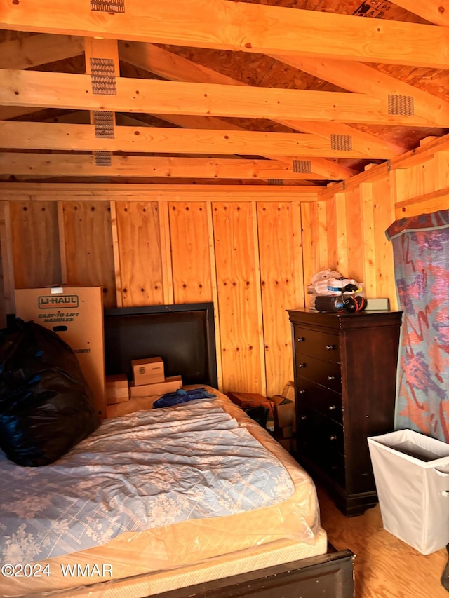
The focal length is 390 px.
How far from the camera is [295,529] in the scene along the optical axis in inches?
65.4

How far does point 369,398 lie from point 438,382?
0.42m

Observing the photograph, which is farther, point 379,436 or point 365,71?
point 379,436

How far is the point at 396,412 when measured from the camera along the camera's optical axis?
250 cm

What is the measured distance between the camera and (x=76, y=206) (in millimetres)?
3164

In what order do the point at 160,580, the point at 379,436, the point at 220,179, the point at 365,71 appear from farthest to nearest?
the point at 220,179 > the point at 379,436 > the point at 365,71 > the point at 160,580

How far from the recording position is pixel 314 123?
2438 millimetres

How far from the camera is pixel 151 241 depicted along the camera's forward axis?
331cm

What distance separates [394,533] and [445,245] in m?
1.64

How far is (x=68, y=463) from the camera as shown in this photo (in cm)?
180

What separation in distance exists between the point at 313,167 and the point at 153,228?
1.37 m

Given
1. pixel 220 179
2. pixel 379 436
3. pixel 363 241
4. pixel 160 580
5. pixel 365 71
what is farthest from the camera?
pixel 220 179

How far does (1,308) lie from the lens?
3104 millimetres

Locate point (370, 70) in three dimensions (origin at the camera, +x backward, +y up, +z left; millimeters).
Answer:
(-2014, 1172, -749)

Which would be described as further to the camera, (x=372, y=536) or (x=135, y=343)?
(x=135, y=343)

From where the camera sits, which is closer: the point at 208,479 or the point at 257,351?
the point at 208,479

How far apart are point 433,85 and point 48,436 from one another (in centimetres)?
264

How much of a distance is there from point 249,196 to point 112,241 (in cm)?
124

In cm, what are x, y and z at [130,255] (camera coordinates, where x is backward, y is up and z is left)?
(-326, 36, 78)

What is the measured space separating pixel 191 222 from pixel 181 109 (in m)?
1.55

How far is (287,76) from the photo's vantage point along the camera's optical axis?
2375 mm

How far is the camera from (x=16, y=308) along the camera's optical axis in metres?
2.61

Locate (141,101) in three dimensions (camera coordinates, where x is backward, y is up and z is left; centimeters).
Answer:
(-179, 90, 38)
